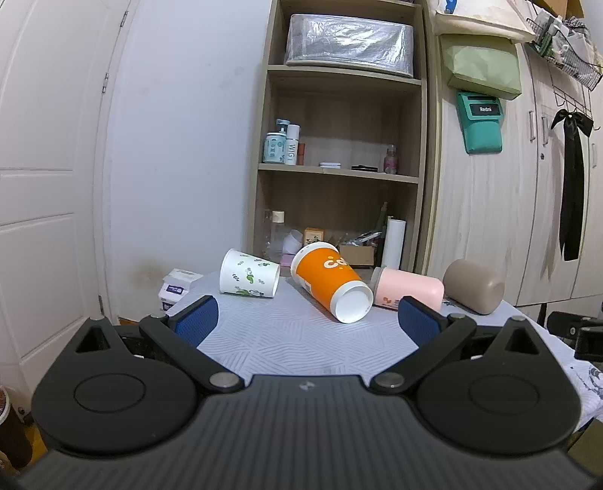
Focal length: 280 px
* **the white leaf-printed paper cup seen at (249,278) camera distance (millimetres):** 399
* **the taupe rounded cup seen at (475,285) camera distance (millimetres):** 401
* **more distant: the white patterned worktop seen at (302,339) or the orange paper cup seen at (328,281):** orange paper cup
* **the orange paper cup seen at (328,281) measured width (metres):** 0.068
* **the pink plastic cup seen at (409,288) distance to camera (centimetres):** 39.5
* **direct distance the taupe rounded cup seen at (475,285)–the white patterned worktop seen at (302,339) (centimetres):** 30.1
